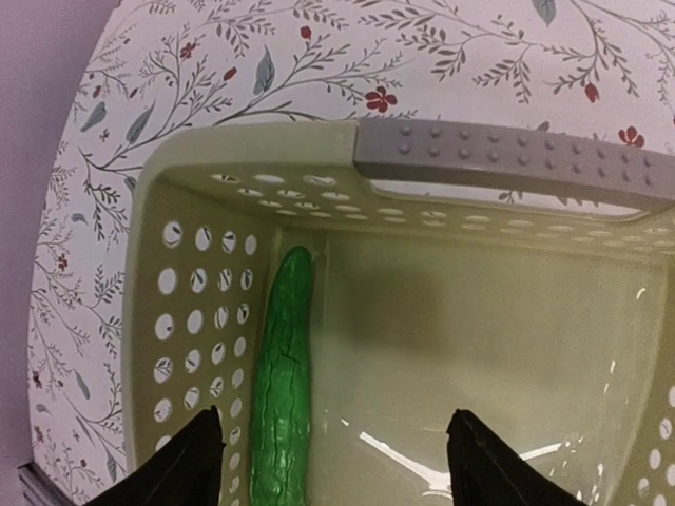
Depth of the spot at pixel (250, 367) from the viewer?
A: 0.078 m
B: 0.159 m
B
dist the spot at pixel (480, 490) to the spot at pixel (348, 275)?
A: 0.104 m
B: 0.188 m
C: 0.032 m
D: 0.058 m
A
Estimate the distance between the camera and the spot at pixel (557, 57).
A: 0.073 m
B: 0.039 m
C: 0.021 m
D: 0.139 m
D
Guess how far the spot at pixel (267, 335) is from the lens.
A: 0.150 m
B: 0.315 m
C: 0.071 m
A
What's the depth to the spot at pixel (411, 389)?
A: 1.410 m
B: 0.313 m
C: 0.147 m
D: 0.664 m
C
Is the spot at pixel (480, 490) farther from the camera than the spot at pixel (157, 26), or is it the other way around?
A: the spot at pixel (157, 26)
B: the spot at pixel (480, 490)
A
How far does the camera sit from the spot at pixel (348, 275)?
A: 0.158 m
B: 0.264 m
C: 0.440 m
A
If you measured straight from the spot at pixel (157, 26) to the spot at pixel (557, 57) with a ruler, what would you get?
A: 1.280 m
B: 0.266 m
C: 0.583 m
B
